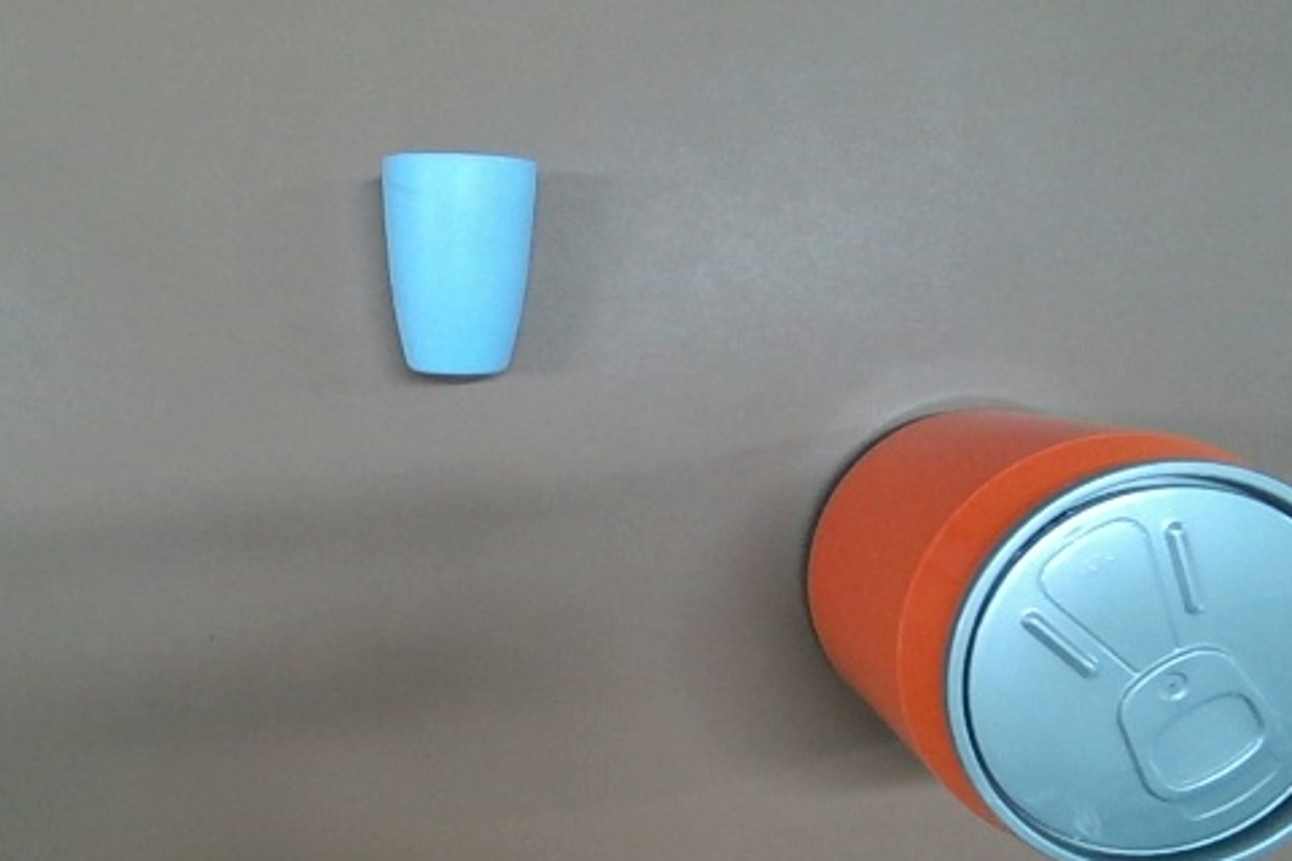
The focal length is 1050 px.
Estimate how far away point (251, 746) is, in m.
0.62
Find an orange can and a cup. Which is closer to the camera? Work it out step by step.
Orange can: at (1115, 633), depth ≈ 39.3 cm
Cup: at (458, 211), depth ≈ 50.4 cm
Comparison: 39.3 < 50.4
Closer to the camera: orange can
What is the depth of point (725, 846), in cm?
61.9
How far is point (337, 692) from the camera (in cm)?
61.0
